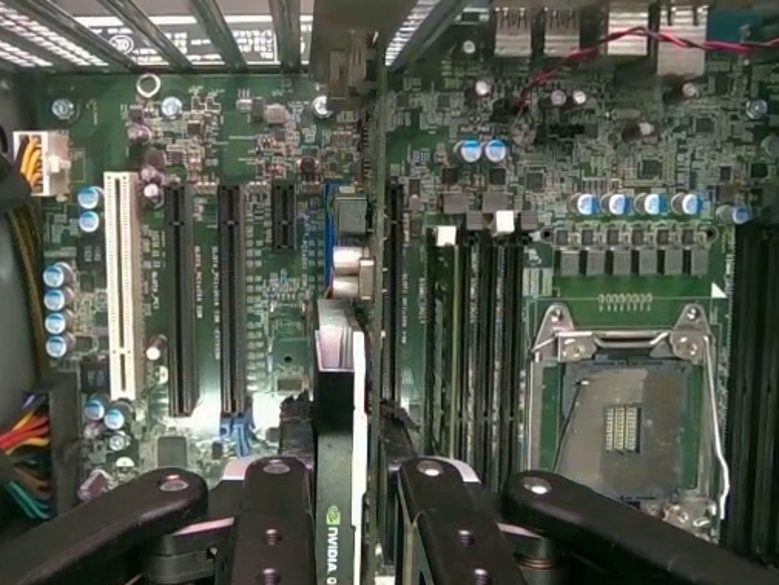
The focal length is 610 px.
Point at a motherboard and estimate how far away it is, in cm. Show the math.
Location: (559, 226)
Opposite edges: (46, 276), (729, 296)
Size in pixels = √((729 - 46)² + (296 - 276)²) = 683 px
Actual size ≈ 27.0 cm
Depth = focal length × actual size / size in pixels = 610 × 27.0 / 683 = 24.1 cm
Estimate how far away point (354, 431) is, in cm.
12.4
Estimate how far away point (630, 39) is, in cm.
20.5
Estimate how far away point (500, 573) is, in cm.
7.5
